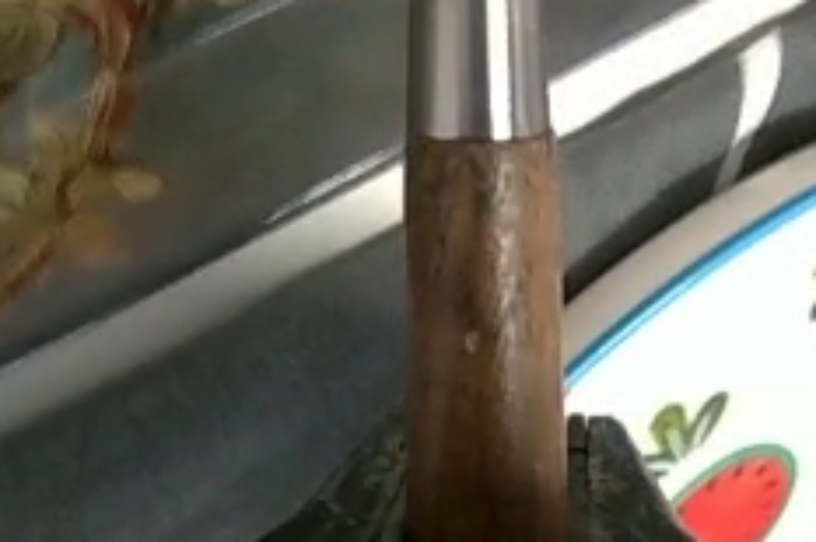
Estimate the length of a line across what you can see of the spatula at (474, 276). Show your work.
True span ~ 1.2 cm
Edges: (406, 277), (560, 275)
Apparent span = sqrt((560 - 406)**2 + (277 - 275)**2) = 154 px
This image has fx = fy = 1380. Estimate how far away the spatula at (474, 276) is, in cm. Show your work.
Distance from the camera = focal length * true span / apparent span = 1380 * 1.2 / 154 = 10.8 cm
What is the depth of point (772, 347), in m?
0.223
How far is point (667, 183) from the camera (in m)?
0.180
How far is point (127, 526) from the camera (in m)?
0.161
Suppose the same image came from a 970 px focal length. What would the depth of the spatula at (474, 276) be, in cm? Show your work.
Distance from the camera = focal length * true span / apparent span = 970 * 1.2 / 154 = 7.6 cm
